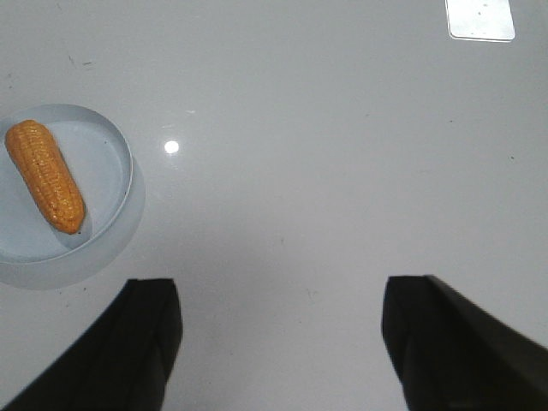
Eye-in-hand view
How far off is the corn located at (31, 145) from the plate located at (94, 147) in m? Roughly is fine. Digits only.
0.06
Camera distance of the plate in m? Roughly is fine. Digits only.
0.48
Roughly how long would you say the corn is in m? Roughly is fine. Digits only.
0.13
